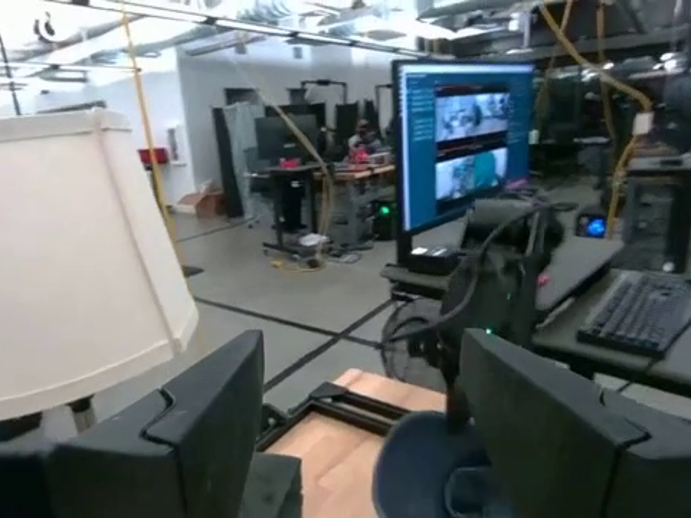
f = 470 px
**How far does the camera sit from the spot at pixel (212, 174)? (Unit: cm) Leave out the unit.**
605

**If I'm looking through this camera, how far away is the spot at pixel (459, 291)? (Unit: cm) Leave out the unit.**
47

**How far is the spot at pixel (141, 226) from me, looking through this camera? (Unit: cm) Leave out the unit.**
38

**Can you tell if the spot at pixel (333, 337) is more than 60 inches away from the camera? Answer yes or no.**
Yes

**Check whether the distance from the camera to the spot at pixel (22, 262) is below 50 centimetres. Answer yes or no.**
Yes

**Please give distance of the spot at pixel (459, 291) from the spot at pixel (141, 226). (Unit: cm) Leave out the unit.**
30

